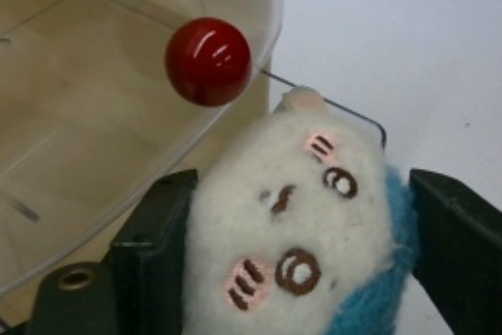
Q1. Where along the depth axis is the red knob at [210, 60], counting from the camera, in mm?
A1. 78 millimeters

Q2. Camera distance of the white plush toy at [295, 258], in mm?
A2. 79 millimeters

